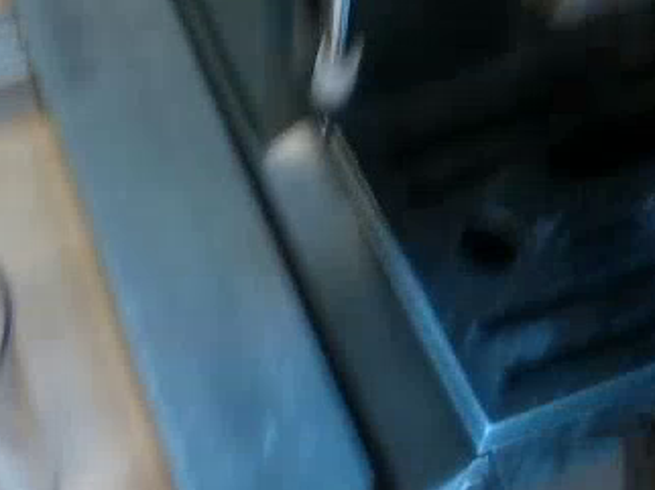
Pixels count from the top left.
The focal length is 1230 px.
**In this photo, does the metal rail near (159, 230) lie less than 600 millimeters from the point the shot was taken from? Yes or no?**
yes

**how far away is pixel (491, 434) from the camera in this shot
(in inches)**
roughly 13.3 inches

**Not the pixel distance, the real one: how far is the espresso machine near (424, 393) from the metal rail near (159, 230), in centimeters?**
roughly 9.3 centimeters

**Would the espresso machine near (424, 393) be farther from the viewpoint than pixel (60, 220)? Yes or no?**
no

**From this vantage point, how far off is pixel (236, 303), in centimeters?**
roughly 36.0 centimeters

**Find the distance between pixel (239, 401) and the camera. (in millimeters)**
roughly 345 millimeters

